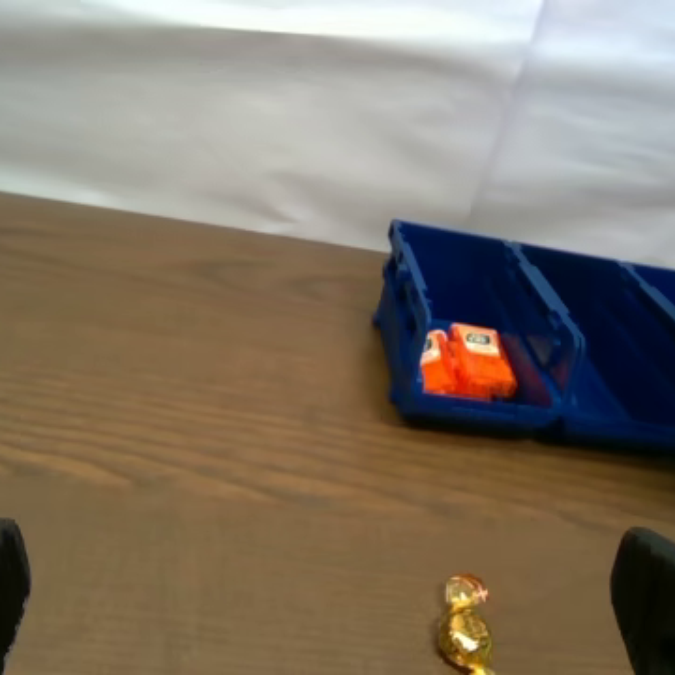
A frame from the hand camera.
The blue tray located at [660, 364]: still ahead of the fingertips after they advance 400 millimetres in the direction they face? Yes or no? no
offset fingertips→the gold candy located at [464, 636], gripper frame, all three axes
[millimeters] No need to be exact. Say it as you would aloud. sixty-one millimetres right / one hundred sixty millimetres down / one hundred twelve millimetres forward
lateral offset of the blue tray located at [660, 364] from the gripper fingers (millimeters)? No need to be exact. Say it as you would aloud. two hundred thirty millimetres right
